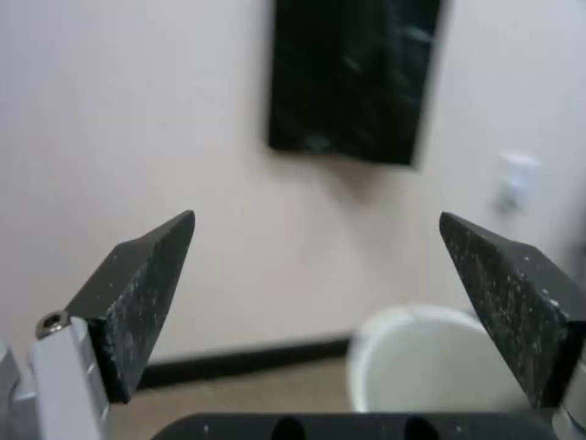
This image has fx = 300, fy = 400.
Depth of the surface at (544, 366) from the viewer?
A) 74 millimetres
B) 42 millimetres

A

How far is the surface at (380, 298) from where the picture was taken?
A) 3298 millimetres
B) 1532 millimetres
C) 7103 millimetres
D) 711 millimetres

D

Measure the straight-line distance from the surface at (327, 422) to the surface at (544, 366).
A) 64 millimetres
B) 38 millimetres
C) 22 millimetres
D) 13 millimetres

A

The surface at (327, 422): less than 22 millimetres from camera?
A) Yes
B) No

B

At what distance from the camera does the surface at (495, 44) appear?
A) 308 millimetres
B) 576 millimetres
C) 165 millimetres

B

